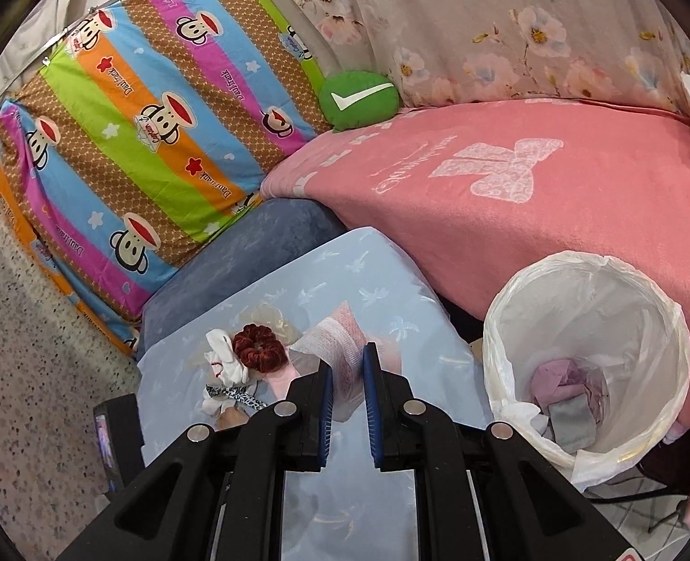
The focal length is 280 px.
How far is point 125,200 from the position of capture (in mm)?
740

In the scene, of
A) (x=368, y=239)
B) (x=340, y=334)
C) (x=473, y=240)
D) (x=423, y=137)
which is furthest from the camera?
(x=423, y=137)

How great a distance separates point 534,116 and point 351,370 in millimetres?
798

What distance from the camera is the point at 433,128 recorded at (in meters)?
0.725

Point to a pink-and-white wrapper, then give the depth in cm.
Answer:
[334,341], 12.2 cm

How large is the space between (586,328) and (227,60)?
1325 mm

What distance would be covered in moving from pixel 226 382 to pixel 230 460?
1.024ft

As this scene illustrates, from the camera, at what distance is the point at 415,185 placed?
1.619ft

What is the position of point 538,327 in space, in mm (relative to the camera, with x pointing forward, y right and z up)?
(329, 275, -66)

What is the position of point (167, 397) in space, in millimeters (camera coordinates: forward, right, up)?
(443, -351, -227)

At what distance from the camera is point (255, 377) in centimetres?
35.3

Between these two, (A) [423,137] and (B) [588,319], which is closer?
(B) [588,319]

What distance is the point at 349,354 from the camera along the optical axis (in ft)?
0.403

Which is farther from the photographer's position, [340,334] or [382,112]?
[382,112]

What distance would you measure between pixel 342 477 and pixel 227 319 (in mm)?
408

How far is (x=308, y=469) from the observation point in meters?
0.062

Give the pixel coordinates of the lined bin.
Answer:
(589,359)

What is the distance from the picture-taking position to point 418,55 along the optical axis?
0.791 meters

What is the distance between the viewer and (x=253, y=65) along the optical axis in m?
0.855
